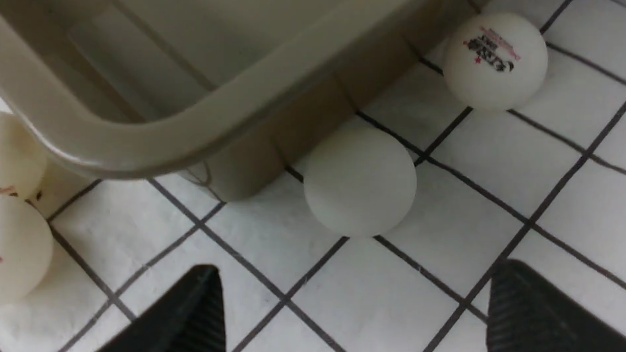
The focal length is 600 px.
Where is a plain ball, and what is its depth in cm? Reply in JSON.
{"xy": [362, 173], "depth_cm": 21.8}
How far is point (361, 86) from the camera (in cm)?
22.7
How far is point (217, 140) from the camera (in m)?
0.147
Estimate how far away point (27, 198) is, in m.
0.234
